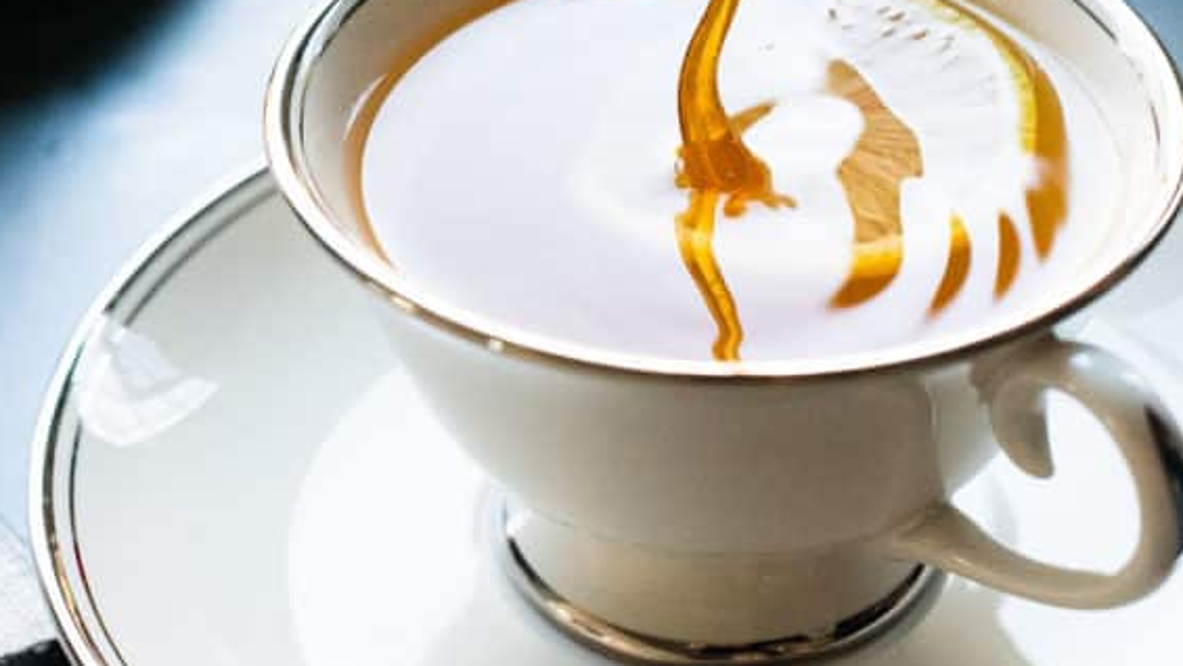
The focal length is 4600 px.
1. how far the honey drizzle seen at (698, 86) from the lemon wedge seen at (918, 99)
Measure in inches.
1.0in
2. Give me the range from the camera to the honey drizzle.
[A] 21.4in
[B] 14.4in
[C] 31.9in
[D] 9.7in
[A] 21.4in
